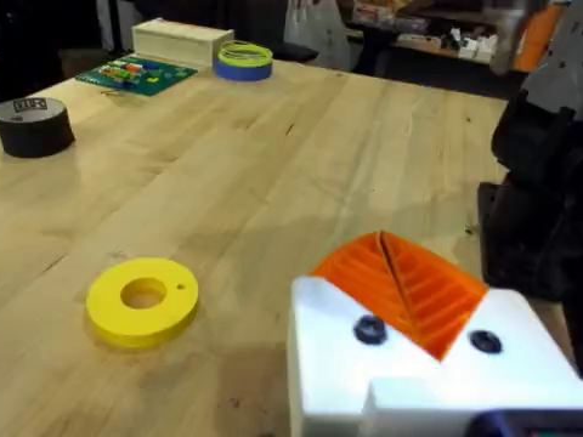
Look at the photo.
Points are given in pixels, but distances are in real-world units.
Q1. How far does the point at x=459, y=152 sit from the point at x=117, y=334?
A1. 55.6 centimeters

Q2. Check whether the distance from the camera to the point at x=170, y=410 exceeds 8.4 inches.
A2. yes

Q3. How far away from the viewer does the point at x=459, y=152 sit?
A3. 68.1 centimeters

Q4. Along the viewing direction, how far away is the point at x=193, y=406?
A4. 30.0 centimeters

